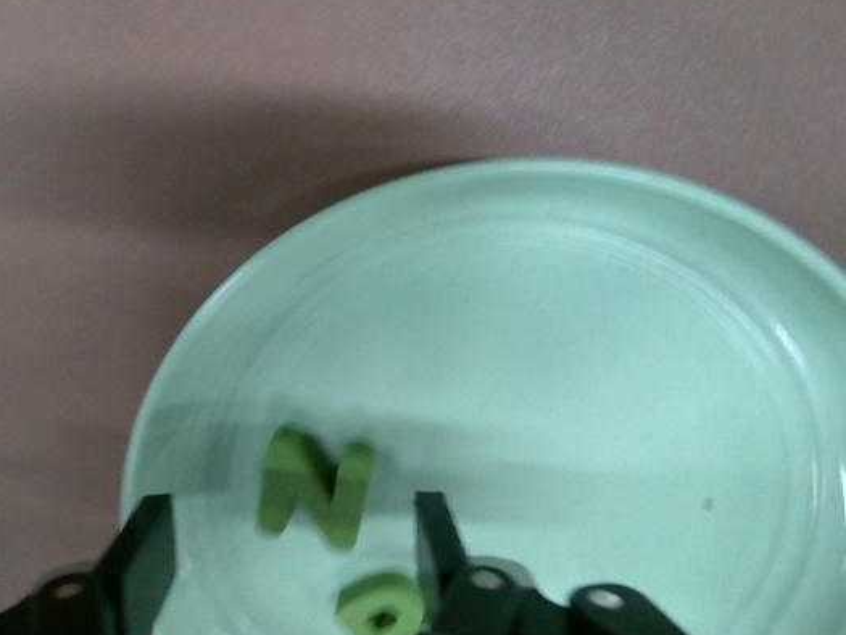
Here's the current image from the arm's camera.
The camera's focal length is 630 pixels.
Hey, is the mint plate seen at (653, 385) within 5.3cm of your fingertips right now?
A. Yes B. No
B

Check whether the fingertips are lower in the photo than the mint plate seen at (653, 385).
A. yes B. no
A

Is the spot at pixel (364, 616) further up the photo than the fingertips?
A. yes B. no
B

